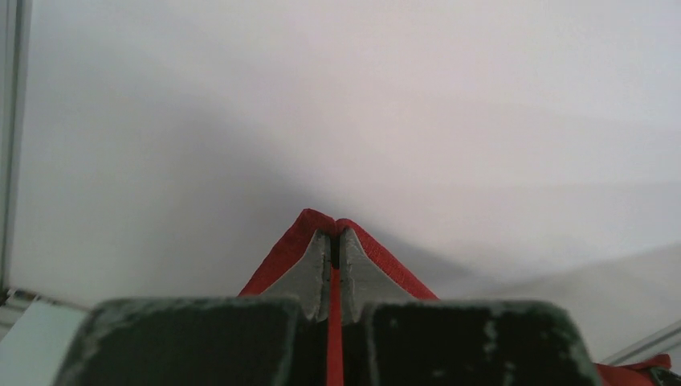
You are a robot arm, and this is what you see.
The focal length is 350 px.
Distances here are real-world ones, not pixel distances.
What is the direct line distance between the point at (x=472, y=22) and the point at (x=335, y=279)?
369mm
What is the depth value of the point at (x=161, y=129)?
414mm
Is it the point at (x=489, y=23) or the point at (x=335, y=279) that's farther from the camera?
The point at (x=489, y=23)
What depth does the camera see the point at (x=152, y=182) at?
455mm
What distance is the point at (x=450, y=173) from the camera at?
470mm
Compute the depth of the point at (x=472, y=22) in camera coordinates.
364mm
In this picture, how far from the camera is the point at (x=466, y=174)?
472mm
